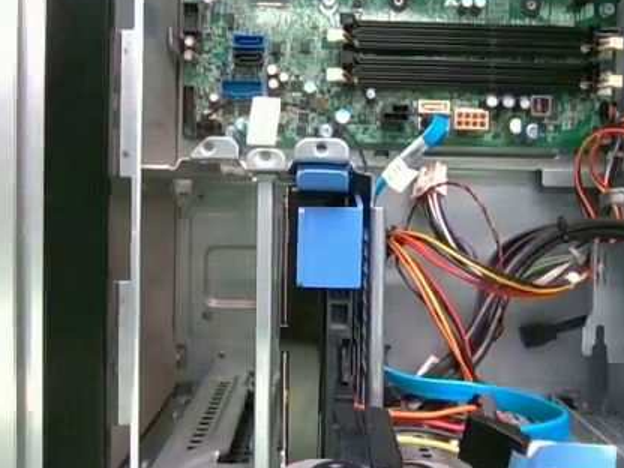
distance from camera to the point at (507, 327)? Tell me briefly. 35.1 cm, roughly.
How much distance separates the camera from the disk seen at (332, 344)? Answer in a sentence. It's 19.8 cm away.
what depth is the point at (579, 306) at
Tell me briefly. Looks like 34.6 cm.
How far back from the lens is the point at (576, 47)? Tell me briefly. Close to 31.8 cm.
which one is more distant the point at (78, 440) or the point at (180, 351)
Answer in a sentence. The point at (180, 351) is the more distant one.
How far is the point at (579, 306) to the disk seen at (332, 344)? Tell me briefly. Best guess: 21.2 cm.
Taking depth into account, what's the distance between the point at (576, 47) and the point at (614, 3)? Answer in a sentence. My estimate is 3.6 cm.
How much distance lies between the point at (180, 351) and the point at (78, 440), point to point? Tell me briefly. About 16.8 cm.
